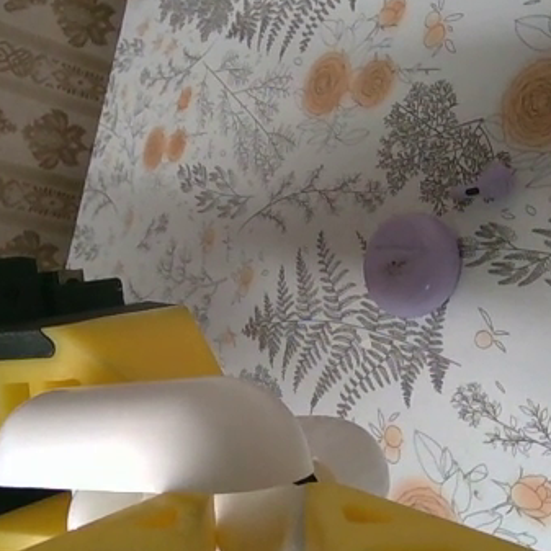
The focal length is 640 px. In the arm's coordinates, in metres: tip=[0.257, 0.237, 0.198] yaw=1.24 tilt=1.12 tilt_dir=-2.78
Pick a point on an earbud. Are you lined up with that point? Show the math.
Earbud: at (254, 525)
Going straight down, the gripper lands at: (259, 512)
Gap right in the picture ≈ 0.000 m
Gap up in the picture ≈ -0.002 m
Picture right, in the arm's axes = (cos(yaw), sin(yaw)) = (cos(1.24), sin(1.24)) = (0.325, 0.946)
Picture up, in the arm's axes = (-sin(yaw), cos(yaw)) = (-0.946, 0.325)
Move = gap right × picture right + gap up × picture up = 0.000 × (0.325, 0.946) + (-0.002) × (-0.946, 0.325) = (0.002, -0.001) m
Target = tip + move = (0.257, 0.237) + (0.002, -0.001) = (0.259, 0.236) m
Distance to move = √(0.002² + (-0.001)²) = 0.002 m
Lined up (within 0.02 m)? 0.002 < 0.02, so yes
